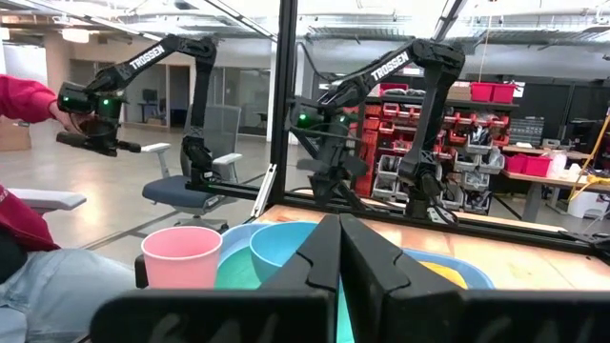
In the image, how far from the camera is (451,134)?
207.6 cm

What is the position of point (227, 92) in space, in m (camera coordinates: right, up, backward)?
(-1.251, 1.261, -4.899)

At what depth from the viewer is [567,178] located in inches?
71.96

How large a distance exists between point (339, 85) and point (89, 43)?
5719 mm

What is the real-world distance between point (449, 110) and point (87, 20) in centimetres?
516.9

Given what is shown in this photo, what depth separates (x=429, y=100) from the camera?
27.49 inches

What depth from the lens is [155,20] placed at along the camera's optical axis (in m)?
4.647

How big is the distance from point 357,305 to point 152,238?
317mm

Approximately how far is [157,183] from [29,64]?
13.776 feet

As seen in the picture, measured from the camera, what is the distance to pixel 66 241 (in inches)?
82.30

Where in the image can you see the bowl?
(281,250)

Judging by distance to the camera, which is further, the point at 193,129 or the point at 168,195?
the point at 168,195

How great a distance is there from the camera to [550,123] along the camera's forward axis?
355.3cm

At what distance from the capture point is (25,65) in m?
4.402

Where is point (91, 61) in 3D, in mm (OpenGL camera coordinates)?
(-3393, 1749, -4827)

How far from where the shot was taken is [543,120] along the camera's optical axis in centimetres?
356.4

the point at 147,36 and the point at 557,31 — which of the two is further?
the point at 147,36

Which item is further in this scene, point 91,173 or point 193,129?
point 91,173
